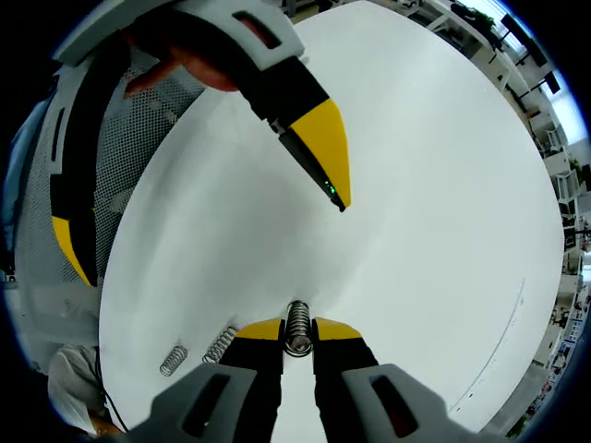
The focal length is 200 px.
Operator: How much distance lies between the surface at (204, 114) and the held spring near (297, 325), point to point? A rough figure will do.
Robot: ~21 cm.
Operator: How much distance lies between the surface at (318, 303) and the surface at (358, 73), point to point? A rough figure will do.
Robot: ~25 cm.
Operator: How much distance lies between the surface at (151, 315) and the surface at (225, 212), point to point? A rough figure will do.
Robot: ~14 cm.
Operator: How much distance lies between the surface at (434, 305) and the surface at (402, 356), point to point? A rough figure will do.
Robot: ~6 cm.
Operator: how far away is the held spring near (297, 325) from the camera in this shot
A rough figure will do.
Robot: ~11 cm.
Operator: Please report the distance between the lens and the surface at (204, 114). A rough figure will do.
Robot: ~16 cm.
Operator: Is the surface at (151, 315) less than 30 cm from the camera?
Robot: Yes.
Operator: I'm checking: the surface at (318, 303) further than 31 cm from the camera?
Robot: No.
